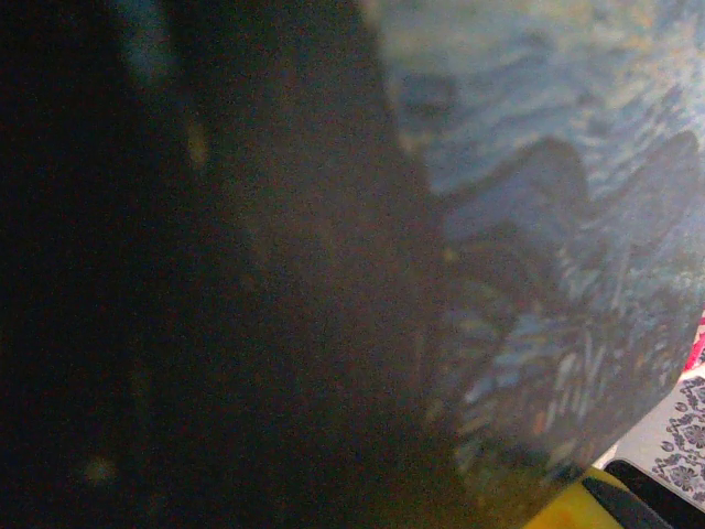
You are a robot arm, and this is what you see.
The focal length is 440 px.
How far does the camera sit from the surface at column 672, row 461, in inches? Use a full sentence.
The camera sees the surface at column 672, row 461 at a depth of 22.9 in.
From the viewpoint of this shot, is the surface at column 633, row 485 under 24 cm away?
Yes
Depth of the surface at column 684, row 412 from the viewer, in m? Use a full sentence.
The surface at column 684, row 412 has a depth from the camera of 0.600 m.
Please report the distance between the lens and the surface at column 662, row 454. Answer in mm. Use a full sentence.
Along the camera's viewing axis, the surface at column 662, row 454 is 590 mm out.
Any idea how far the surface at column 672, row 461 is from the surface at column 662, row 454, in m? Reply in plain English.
Straight-line distance, the surface at column 672, row 461 to the surface at column 662, row 454: 0.012 m.
